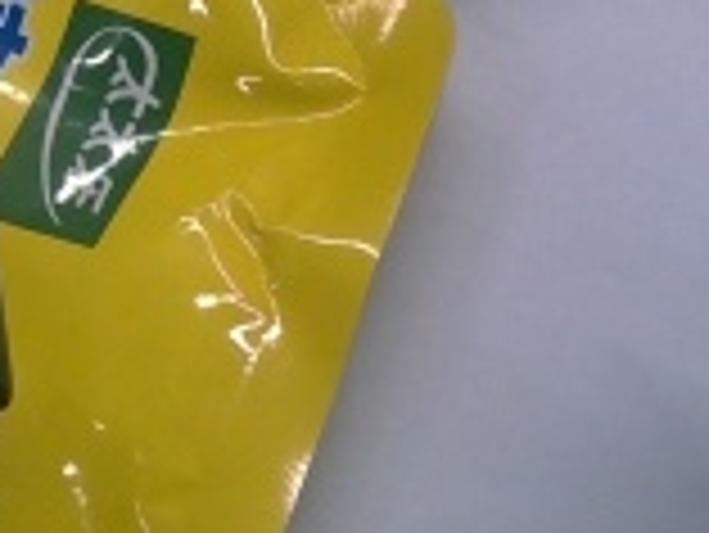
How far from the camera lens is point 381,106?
134mm

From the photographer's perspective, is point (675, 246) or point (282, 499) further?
point (675, 246)

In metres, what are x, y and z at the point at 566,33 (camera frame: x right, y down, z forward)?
(0.034, -0.037, 0.152)

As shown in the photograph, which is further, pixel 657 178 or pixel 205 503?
pixel 657 178

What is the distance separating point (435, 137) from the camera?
0.147 meters

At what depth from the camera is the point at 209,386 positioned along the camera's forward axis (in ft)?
0.395

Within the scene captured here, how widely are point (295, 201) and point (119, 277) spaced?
0.95 inches

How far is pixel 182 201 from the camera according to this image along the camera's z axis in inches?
5.07

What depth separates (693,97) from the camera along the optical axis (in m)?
0.147

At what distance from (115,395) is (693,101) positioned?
0.306ft

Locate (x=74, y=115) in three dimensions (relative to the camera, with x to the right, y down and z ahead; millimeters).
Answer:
(-38, -21, 133)

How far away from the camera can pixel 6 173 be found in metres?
0.131

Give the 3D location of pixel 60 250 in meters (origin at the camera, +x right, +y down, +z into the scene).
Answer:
(-0.037, -0.002, 0.127)

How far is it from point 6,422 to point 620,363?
0.078m

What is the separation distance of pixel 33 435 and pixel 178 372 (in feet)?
0.059

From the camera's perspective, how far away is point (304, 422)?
11.9 centimetres

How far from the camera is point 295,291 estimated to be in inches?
4.90

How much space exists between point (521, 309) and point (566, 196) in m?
0.019

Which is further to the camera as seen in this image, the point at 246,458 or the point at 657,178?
the point at 657,178

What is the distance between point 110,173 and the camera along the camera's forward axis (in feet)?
0.428
